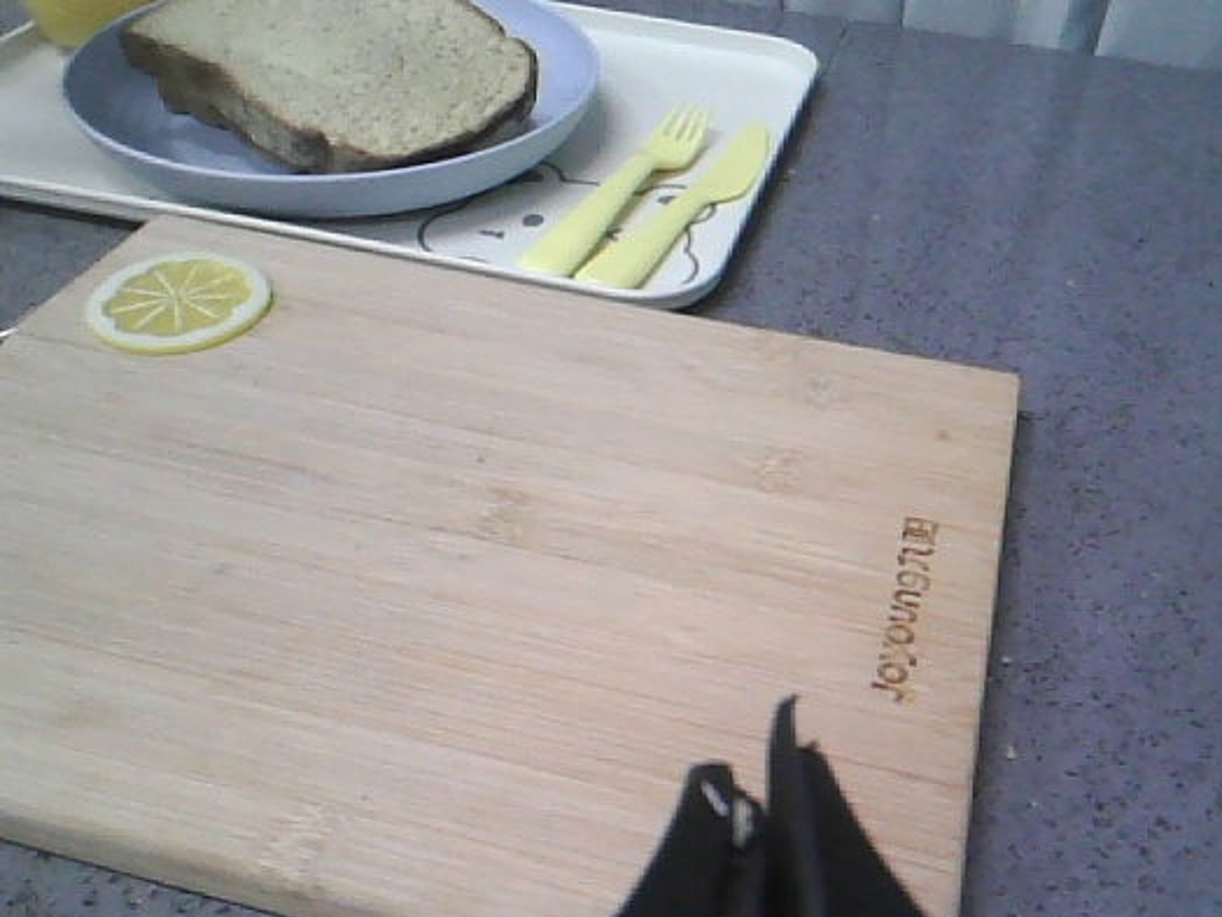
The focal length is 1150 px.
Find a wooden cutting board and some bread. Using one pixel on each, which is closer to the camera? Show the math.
Wooden cutting board: pixel (397, 589), depth ≈ 31.4 cm
Bread: pixel (329, 82), depth ≈ 45.9 cm
Comparison: 31.4 < 45.9
Closer to the camera: wooden cutting board
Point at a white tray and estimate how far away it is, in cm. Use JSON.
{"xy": [661, 64], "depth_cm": 61.1}
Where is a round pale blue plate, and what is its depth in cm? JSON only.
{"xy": [190, 157], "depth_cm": 49.3}
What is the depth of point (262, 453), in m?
0.350
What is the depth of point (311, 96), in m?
0.455
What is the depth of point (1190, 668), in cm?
33.0
